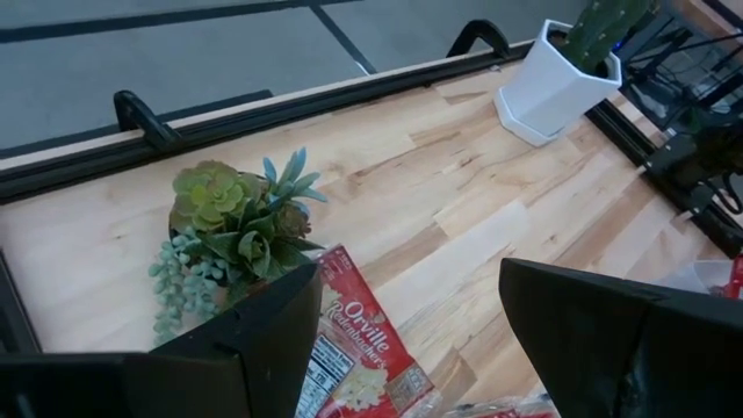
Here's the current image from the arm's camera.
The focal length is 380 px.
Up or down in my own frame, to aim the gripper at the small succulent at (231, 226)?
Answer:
Move down.
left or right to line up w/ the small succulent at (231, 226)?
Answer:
It's left for the small succulent at (231, 226).
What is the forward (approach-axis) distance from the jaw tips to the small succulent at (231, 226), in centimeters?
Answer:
Around 16.5 cm to go.
